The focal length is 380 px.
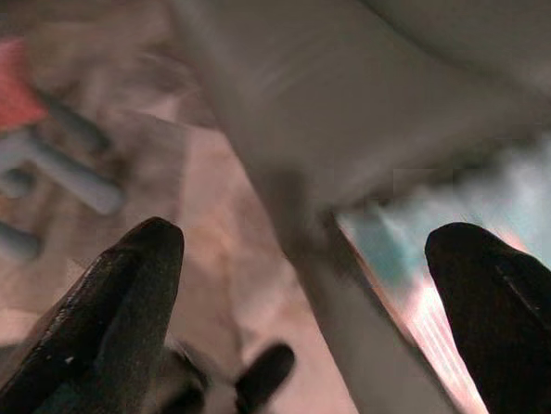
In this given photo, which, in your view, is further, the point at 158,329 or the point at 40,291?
the point at 40,291

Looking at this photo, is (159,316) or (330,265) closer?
(159,316)

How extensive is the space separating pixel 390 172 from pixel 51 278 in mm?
937

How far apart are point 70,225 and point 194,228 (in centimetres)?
38.9

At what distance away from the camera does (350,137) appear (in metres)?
0.326

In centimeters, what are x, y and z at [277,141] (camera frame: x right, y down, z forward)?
(0.2, -6.3, 36.5)

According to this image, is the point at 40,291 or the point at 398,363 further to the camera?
the point at 40,291

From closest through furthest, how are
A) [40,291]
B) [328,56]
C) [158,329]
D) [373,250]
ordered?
[158,329], [373,250], [328,56], [40,291]

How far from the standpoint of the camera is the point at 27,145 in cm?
79.0

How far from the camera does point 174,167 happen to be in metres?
0.974

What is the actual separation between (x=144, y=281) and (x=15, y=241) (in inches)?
42.11

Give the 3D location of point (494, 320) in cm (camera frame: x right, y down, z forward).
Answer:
(4.3, 2.2, 7.3)

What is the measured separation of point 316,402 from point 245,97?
50.2 cm

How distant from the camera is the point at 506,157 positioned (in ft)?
0.914

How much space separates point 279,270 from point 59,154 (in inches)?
22.01

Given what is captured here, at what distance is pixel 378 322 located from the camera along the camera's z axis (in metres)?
0.261

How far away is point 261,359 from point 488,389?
24.92 inches

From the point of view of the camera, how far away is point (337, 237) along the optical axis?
299 mm

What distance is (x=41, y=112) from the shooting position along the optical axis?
2.547 feet

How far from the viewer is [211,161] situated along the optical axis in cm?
94.1

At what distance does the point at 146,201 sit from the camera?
0.949 m

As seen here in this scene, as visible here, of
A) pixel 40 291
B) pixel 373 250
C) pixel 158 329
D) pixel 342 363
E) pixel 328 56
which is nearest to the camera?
pixel 158 329

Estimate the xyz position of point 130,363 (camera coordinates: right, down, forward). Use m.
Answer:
(-0.026, 0.028, 0.067)
